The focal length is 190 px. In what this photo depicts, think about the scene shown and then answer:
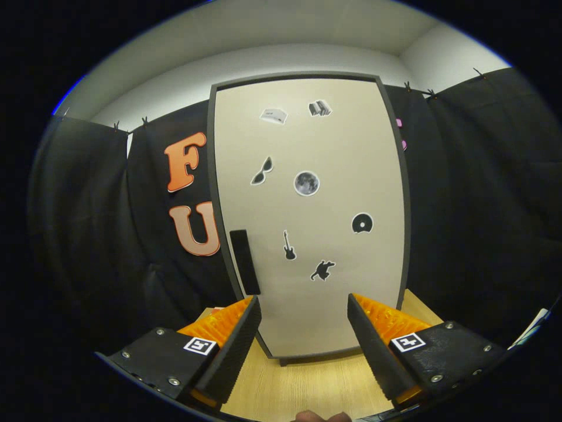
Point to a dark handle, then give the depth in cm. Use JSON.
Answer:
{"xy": [244, 261], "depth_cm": 32.7}

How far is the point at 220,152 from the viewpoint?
1.034 ft

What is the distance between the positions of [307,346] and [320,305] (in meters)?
0.161

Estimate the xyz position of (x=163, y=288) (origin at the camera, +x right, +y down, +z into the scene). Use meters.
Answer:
(-0.673, 0.479, 0.843)

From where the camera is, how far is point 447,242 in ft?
2.520

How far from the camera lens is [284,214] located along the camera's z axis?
1.043 ft

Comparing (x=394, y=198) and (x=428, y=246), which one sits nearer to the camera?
(x=394, y=198)

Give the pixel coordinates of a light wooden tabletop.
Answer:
(302, 387)

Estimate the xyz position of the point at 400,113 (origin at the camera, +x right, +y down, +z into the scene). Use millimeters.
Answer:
(600, -598, 737)

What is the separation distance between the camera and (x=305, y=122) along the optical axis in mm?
300

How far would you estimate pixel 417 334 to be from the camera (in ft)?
0.181

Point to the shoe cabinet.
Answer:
[311,217]

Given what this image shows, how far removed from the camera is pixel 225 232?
328mm

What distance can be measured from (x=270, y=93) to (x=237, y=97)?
0.206ft

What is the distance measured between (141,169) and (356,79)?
1119 millimetres

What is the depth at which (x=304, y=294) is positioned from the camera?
33.2 cm

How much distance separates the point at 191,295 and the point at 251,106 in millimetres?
1030

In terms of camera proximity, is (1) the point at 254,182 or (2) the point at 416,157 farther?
(2) the point at 416,157

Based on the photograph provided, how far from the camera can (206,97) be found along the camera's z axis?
84.0 centimetres
